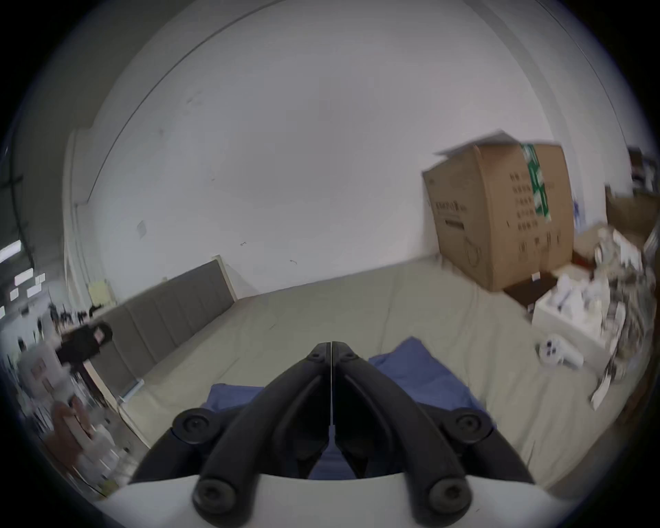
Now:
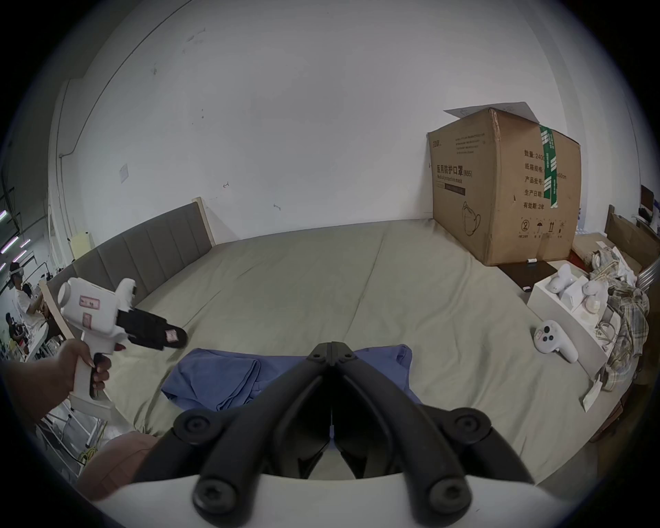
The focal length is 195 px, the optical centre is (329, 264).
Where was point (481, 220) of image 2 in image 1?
[481, 251]
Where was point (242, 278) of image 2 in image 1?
[270, 332]
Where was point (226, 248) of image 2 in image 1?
[249, 302]
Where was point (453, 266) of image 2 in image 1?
[461, 299]
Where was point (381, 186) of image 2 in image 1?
[388, 231]
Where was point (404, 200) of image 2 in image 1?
[411, 240]
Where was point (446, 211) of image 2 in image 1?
[450, 245]
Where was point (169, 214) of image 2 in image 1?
[192, 272]
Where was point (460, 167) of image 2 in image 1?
[455, 203]
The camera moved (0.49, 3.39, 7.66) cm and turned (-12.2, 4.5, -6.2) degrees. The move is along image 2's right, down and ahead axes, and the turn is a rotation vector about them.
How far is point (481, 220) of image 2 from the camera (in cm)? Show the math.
Match in image 1: (481, 251)
Lens distortion: too large to triangulate
Depth ≈ 51.5 cm
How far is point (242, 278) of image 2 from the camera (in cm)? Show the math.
Match in image 1: (270, 332)
Lens distortion: small
Without the rotation = (270, 332) rotated by (12.2, -4.5, 6.2) degrees = (251, 282)
Disparity in x = 251 - 242 = 9 px, too small to triangulate
Depth ≈ 68.7 cm
